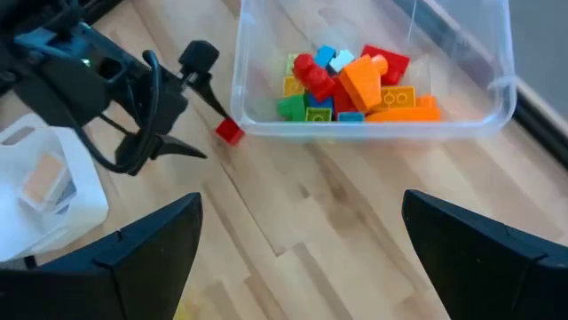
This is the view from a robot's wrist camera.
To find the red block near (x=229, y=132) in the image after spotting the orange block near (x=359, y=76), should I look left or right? left
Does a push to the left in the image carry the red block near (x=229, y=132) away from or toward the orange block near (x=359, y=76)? away from
